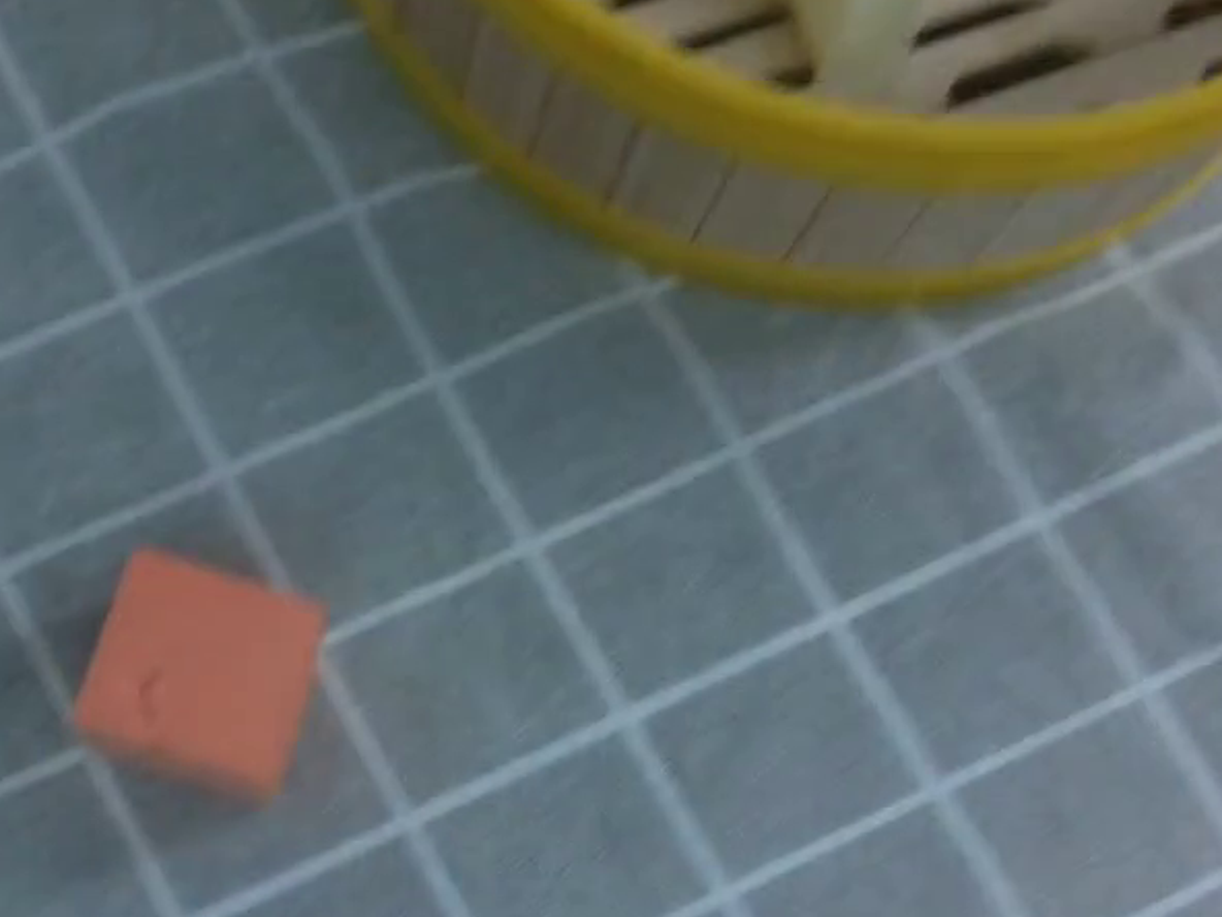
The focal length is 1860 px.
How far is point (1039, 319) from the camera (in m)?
0.398
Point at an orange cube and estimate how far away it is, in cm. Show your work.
Position in the image: (201, 672)
Edge pixels: (96, 641), (308, 710)
Size in the image = √((308 - 96)² + (710 - 641)²) = 223 px
Real size ≈ 3.9 cm
Depth = focal length · real size / size in the image = 1860 · 3.9 / 223 = 32.5 cm
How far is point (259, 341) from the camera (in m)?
0.381
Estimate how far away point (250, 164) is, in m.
0.390
